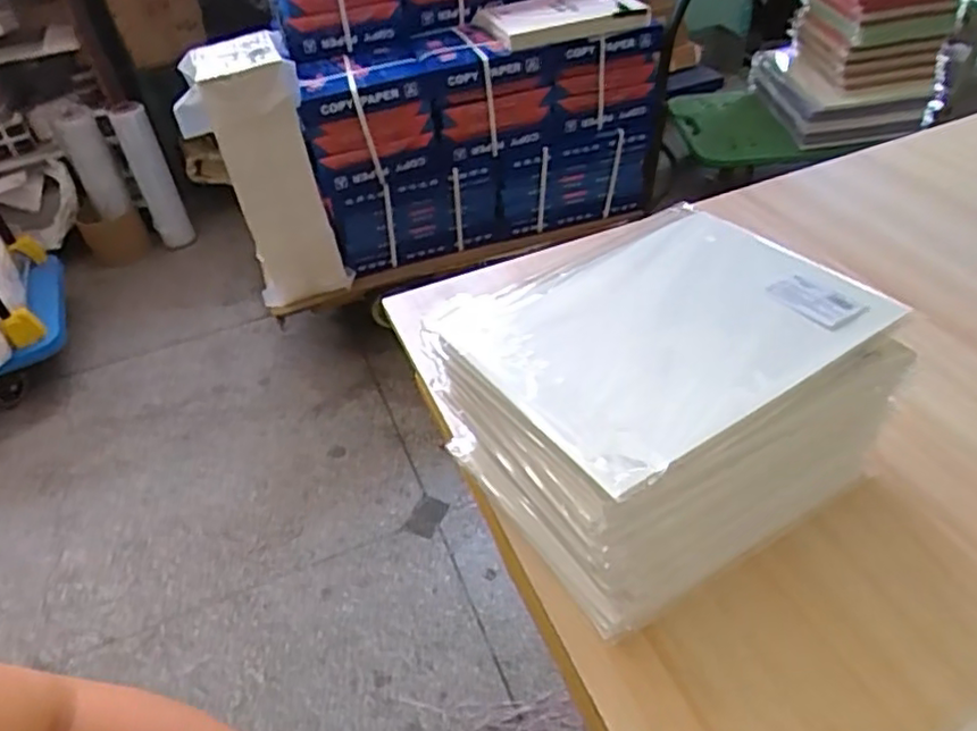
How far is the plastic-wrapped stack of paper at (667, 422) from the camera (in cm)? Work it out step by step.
Edge pixels: (532, 544), (892, 297)
Real size ≈ 32.7 cm
Apparent size = √((892 - 532)² + (544 - 297)²) = 437 px
Focal length ≈ 720 px
Distance = focal length × real size / apparent size = 720 × 32.7 / 437 = 53.9 cm
